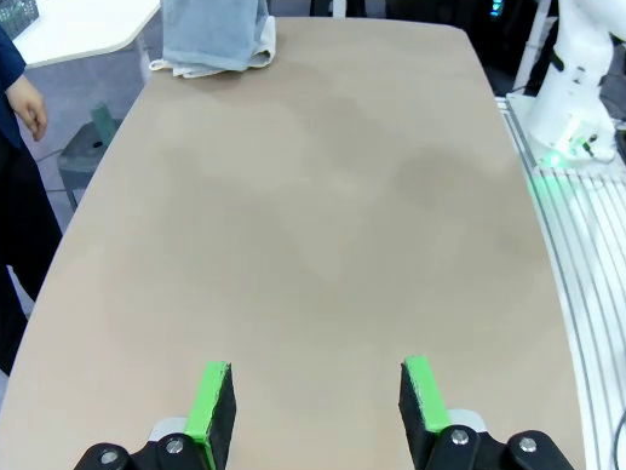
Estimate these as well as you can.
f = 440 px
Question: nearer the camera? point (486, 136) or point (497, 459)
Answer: Point (497, 459).

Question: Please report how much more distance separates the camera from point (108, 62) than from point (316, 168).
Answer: 78.9 in.

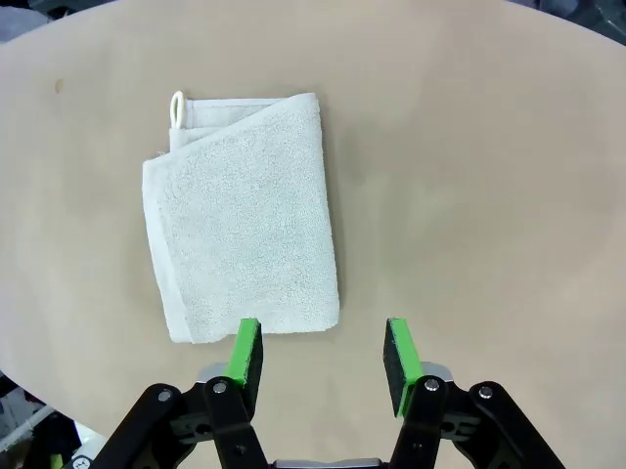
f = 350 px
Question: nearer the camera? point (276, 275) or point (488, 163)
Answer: Point (488, 163).

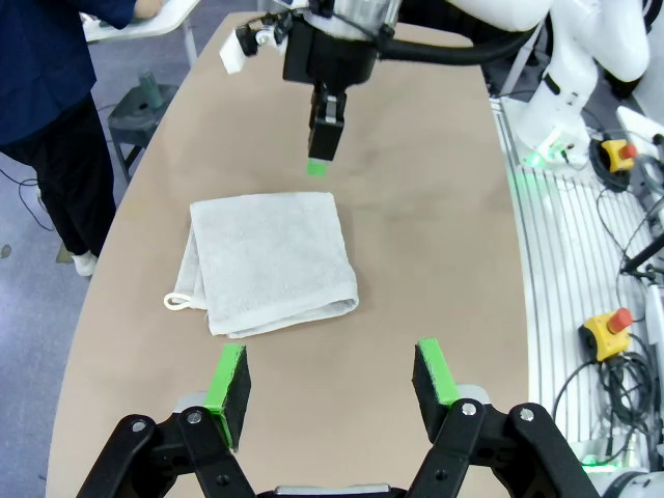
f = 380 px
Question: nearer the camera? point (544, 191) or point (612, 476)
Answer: Point (612, 476).

